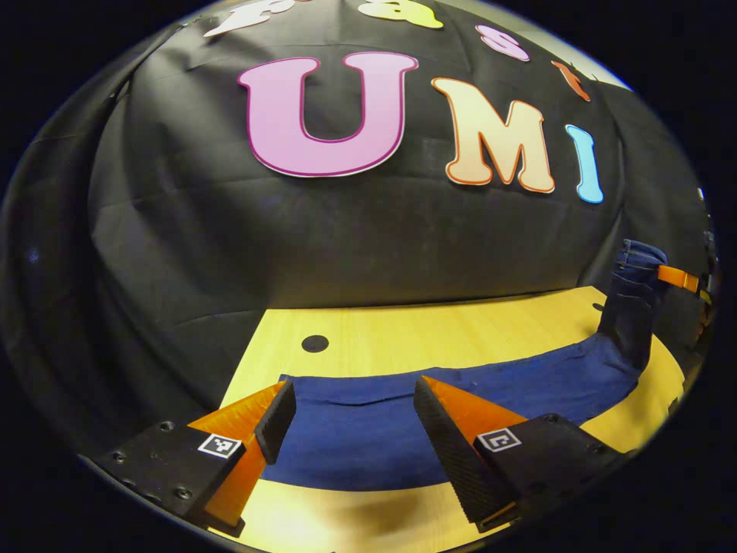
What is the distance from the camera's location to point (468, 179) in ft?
1.36

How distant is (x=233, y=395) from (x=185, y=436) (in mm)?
343

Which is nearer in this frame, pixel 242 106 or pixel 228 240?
pixel 242 106

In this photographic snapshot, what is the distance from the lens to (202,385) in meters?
0.60

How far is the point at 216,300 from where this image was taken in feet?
1.62

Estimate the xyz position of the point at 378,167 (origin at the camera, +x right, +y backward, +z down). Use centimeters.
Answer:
(2.1, -38.7, -21.5)

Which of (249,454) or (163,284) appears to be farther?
(163,284)

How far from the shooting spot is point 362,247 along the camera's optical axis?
47.4cm

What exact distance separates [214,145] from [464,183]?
479 mm

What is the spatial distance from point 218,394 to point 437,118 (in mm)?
1061

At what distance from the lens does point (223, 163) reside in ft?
1.14

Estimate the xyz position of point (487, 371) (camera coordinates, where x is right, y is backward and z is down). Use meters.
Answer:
(0.206, -0.355, 0.181)

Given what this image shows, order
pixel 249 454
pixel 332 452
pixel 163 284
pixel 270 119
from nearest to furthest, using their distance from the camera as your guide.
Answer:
1. pixel 249 454
2. pixel 332 452
3. pixel 270 119
4. pixel 163 284

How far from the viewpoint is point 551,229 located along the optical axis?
19.58 inches

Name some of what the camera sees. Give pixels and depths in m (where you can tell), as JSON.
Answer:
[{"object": "yellow wooden table", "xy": [444, 330], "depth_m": 0.496}, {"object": "waist", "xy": [632, 288]}]

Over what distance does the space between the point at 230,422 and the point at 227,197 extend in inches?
17.24

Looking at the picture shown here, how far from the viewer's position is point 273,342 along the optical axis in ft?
1.50

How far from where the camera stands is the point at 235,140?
0.33 metres
